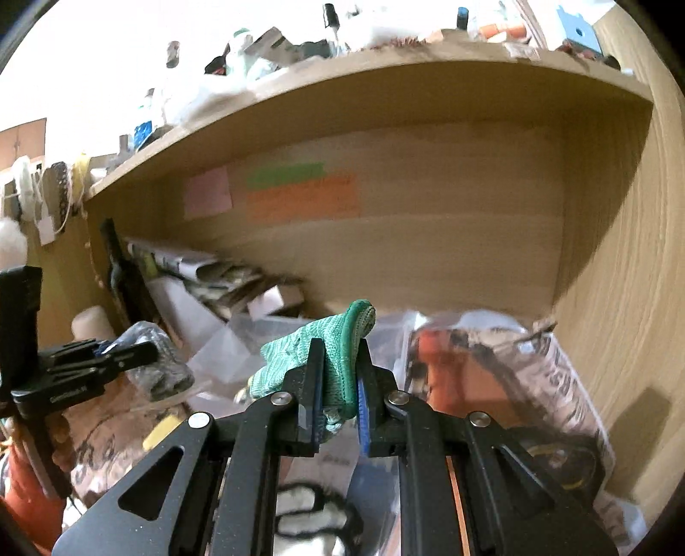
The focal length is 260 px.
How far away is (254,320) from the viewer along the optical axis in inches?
15.33

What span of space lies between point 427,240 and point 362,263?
4.24 inches

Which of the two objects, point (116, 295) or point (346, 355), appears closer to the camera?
point (346, 355)

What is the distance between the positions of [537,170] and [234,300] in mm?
503

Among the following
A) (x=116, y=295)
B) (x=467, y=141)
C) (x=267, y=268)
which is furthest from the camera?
(x=267, y=268)

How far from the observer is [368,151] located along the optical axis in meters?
0.338

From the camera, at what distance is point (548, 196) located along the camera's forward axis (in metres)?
0.265

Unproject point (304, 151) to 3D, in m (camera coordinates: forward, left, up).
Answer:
(0.369, 0.049, 0.204)

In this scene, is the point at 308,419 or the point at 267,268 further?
the point at 267,268

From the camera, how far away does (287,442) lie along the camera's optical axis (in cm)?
6.3

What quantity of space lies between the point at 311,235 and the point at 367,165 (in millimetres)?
145

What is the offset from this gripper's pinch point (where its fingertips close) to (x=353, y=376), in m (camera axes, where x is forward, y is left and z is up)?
(-0.035, -0.005, 0.002)

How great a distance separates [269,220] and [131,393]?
1.307 ft

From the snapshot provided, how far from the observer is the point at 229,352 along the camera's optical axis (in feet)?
1.250

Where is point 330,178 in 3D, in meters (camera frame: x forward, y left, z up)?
(0.375, 0.009, 0.158)

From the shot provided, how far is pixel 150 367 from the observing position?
17.8 cm

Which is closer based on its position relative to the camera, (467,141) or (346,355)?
(346,355)

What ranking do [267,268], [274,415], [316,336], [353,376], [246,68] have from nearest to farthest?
1. [274,415]
2. [353,376]
3. [316,336]
4. [246,68]
5. [267,268]

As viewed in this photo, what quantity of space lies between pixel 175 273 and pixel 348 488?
0.404 metres

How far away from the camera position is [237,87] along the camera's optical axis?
6.00 inches

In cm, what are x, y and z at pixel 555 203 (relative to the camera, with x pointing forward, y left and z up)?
(26.4, -30.9, 11.3)

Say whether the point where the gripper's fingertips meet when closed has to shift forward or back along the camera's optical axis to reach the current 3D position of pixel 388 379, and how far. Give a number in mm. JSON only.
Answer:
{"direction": "back", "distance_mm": 38}

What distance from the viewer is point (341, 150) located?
0.350 m

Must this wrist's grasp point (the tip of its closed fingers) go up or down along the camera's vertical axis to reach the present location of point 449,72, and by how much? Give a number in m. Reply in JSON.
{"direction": "up", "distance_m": 0.177}

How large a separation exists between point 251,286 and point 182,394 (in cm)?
27.0

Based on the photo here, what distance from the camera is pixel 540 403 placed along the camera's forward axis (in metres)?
0.230

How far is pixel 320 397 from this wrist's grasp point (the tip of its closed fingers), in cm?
5.1
